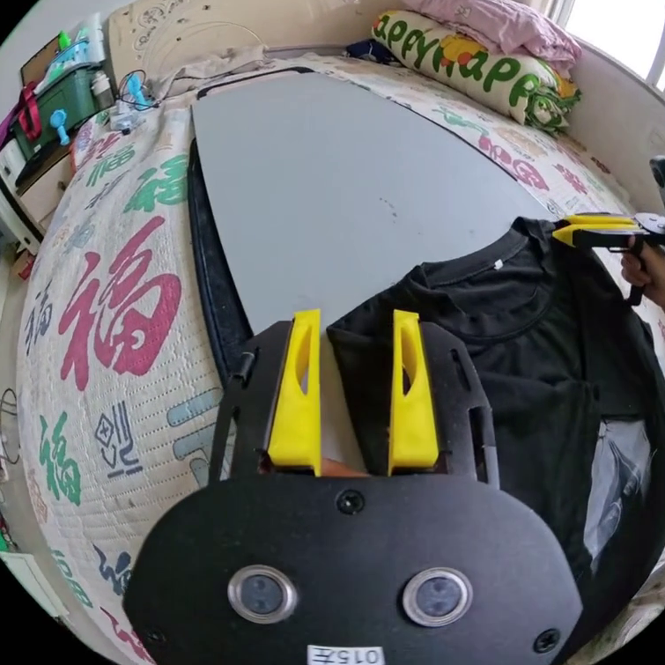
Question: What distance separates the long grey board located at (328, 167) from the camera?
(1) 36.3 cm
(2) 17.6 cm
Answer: 1

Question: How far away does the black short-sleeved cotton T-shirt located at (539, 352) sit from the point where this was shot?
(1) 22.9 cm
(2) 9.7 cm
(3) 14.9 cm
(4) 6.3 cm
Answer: 1

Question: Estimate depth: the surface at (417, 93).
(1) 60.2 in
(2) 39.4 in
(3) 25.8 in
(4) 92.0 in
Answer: 3

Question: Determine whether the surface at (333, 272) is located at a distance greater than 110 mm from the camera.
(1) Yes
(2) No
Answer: 1

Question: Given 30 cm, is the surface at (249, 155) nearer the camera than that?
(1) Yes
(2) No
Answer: 2

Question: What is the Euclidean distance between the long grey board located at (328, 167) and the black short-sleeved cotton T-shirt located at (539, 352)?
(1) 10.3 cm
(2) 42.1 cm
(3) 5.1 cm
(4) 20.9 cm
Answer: 2

